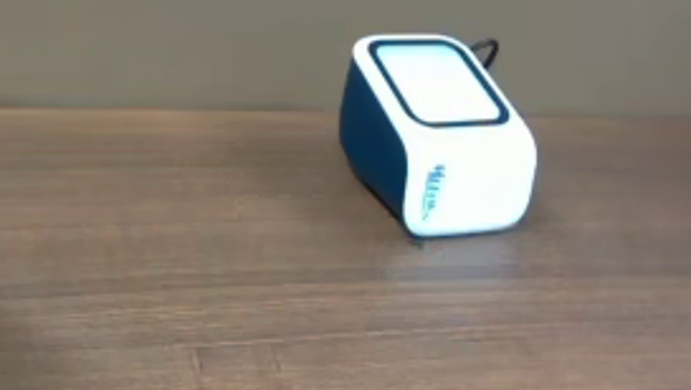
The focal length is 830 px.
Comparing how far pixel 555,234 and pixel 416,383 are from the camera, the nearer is pixel 416,383.
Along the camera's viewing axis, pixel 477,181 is 510 millimeters out.
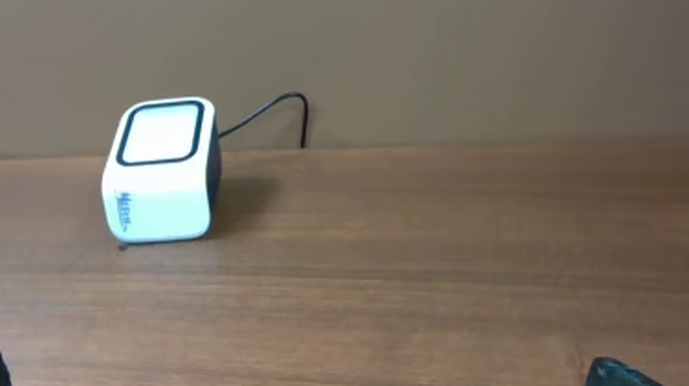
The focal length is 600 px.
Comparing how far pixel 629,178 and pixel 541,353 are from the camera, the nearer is pixel 541,353.
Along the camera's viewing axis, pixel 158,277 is 450 millimeters out.
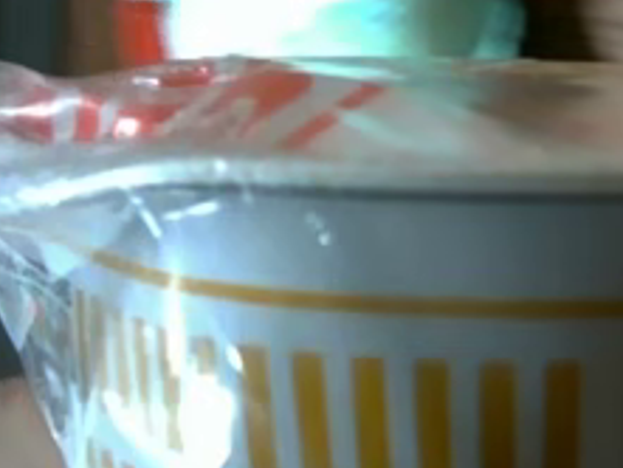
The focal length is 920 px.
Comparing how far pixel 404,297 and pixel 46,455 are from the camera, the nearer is pixel 404,297.
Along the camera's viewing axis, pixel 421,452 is 54 millimeters out.
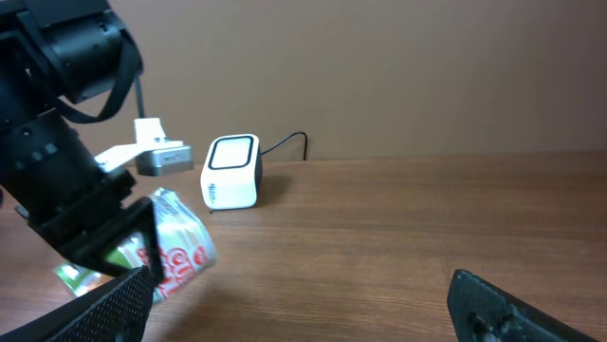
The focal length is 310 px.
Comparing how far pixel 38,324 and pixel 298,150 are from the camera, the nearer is pixel 38,324.
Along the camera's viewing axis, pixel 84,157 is 221 millimeters out.
